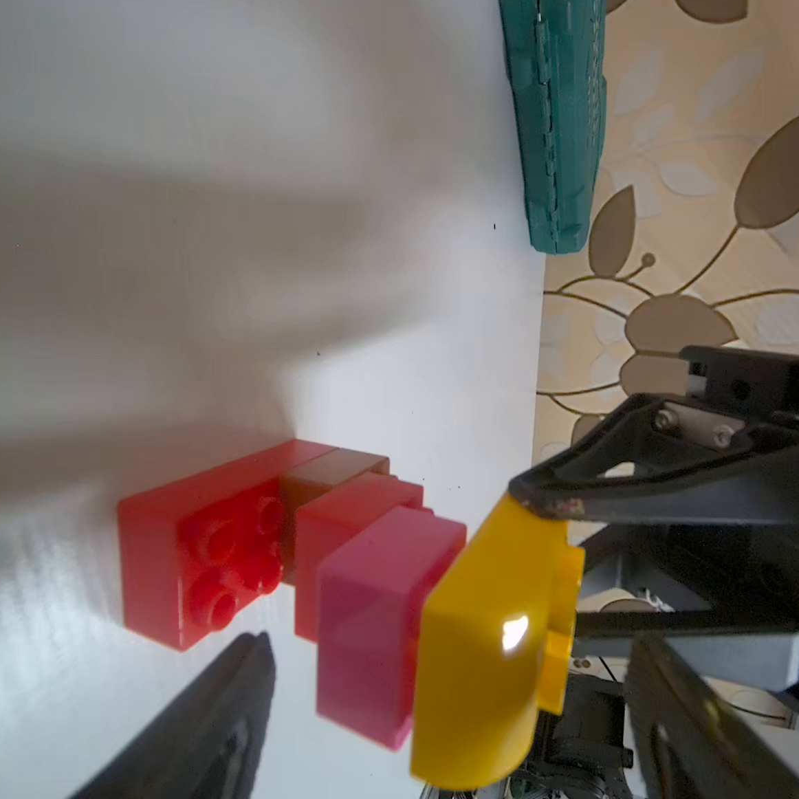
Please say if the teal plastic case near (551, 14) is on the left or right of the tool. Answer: right
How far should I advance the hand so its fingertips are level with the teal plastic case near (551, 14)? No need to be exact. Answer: 12 inches
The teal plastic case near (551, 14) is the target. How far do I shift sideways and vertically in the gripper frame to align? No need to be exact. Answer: right by 3 inches, up by 6 inches
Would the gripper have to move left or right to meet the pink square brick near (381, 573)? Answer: left
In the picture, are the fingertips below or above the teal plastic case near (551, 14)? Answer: below
